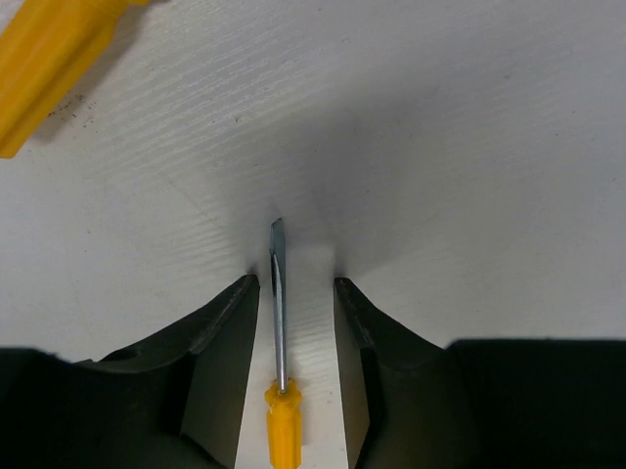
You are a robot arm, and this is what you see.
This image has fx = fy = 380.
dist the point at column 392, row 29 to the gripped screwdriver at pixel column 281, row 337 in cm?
12.4
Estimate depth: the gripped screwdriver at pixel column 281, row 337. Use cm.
16.7
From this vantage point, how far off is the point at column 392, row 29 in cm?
9.6
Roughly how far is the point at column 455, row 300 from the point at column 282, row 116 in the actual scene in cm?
10.0
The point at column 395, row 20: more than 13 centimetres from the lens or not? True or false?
False.
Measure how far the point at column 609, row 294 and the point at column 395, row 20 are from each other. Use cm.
13.7
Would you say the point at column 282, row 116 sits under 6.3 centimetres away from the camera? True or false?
False.
